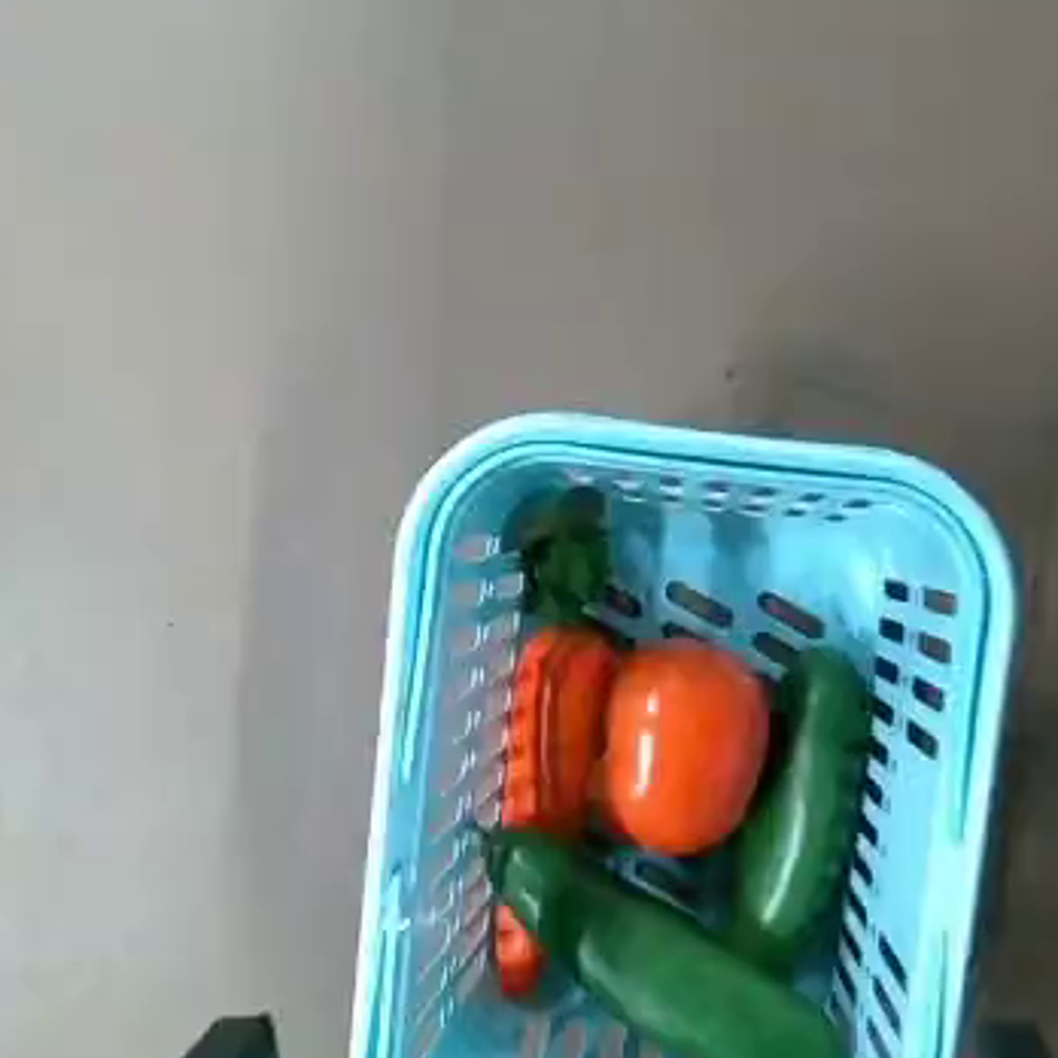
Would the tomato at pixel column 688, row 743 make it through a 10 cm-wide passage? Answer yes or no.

Yes.

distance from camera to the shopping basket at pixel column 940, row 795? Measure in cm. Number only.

39.9

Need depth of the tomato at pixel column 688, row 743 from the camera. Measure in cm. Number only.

46.1

